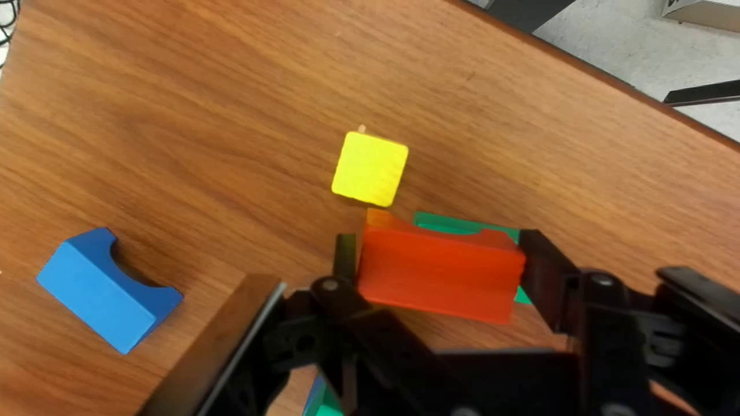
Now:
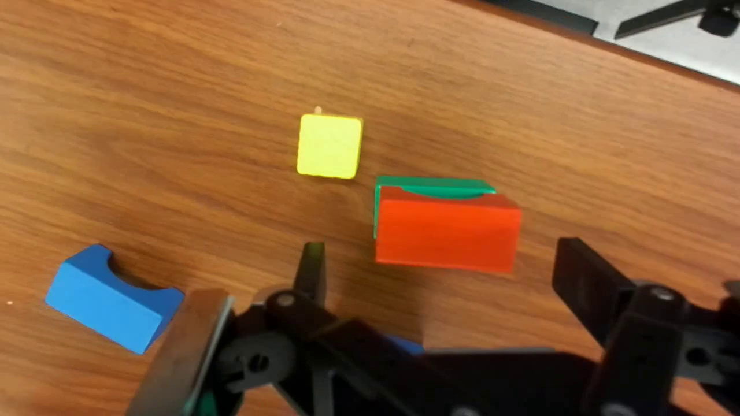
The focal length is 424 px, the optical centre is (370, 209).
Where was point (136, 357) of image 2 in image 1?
[118, 355]
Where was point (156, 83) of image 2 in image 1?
[200, 72]
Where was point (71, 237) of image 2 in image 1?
[79, 215]
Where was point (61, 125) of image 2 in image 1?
[92, 98]
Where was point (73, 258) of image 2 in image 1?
[76, 238]
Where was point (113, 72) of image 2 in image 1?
[158, 53]
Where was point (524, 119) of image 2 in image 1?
[577, 176]
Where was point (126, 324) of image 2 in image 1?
[116, 319]
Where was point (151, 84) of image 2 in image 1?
[194, 72]
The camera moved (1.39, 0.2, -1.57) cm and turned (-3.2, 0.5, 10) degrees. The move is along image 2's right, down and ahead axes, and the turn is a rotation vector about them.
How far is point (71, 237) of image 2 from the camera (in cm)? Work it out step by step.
Match in image 1: (79, 215)
Lens distortion: small
Corrected for the turn = (79, 215) rotated by (3.2, -0.5, -10) degrees = (78, 242)
Disparity in x = 78 − 71 = 7 px, too small to triangulate
Estimated depth ≈ 25.2 cm
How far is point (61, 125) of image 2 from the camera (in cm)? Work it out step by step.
Match in image 1: (92, 98)
Lens distortion: small
Corrected for the turn = (92, 98) rotated by (3.2, -0.5, -10) degrees = (66, 123)
Disparity in x = 66 − 61 = 5 px, too small to triangulate
Estimated depth ≈ 23.7 cm
